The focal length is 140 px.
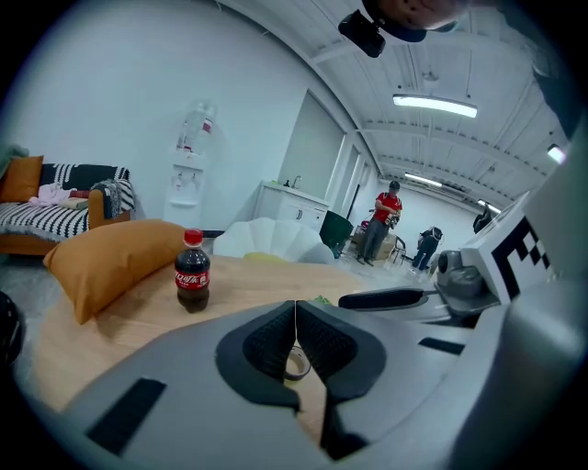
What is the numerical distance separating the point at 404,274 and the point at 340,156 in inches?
116.05

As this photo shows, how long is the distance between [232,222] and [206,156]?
2.728 feet

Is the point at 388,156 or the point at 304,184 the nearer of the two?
the point at 304,184

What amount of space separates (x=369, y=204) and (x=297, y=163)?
367.1 centimetres

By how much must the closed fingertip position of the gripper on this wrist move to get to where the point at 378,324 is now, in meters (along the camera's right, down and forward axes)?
(0.037, -0.005, -0.050)

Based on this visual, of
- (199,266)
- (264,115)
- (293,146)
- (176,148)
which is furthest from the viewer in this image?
(293,146)

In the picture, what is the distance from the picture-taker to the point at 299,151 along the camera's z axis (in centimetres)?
199.1

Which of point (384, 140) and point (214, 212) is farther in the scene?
point (384, 140)

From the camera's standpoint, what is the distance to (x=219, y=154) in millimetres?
1215

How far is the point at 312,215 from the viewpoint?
74.93 inches

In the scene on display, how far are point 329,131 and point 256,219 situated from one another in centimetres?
233.0

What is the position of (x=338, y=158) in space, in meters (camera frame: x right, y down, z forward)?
(0.997, -1.687, 2.774)

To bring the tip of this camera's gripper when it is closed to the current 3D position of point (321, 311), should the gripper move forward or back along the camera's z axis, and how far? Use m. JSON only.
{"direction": "back", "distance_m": 0.027}

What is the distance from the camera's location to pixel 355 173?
346.2 cm

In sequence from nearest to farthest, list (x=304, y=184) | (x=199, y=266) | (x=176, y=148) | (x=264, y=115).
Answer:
(x=199, y=266)
(x=176, y=148)
(x=264, y=115)
(x=304, y=184)

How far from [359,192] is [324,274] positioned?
420.9 cm

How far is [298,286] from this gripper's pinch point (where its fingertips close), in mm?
319

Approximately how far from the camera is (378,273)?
2.136 meters

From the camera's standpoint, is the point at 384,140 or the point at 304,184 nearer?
the point at 304,184

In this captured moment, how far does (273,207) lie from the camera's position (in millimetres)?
1523

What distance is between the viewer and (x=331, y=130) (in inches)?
89.68

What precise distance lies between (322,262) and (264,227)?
23.11 inches

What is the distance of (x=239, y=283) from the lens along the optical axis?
1.130 ft

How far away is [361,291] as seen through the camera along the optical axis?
480 mm

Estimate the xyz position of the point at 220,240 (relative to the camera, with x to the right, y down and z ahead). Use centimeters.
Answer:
(-50.6, 3.9, 90.9)

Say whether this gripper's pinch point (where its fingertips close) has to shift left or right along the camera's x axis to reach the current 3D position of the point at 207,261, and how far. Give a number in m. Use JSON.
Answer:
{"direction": "left", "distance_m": 0.154}

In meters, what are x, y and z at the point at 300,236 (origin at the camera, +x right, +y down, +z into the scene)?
(0.066, 0.017, 1.230)
